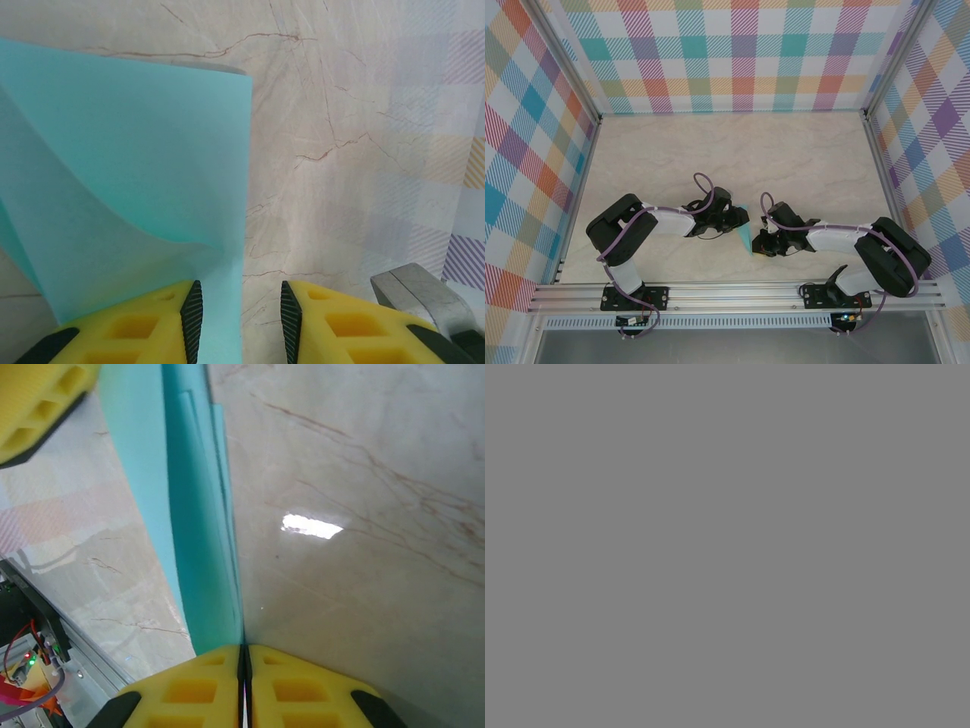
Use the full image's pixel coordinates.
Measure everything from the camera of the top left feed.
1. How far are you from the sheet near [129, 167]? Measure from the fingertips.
52mm
